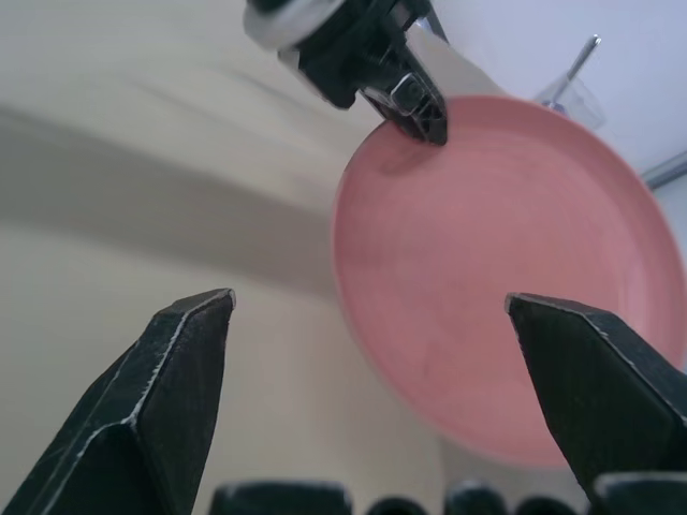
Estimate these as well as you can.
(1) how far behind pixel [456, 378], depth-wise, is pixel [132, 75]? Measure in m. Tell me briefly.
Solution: 0.099 m, approximately.
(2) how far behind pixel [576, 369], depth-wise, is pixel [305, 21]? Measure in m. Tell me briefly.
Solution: 0.112 m, approximately.
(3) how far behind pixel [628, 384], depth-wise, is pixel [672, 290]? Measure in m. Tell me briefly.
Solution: 0.148 m, approximately.
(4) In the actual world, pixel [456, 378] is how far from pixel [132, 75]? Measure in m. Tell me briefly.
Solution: Roughly 0.300 m.
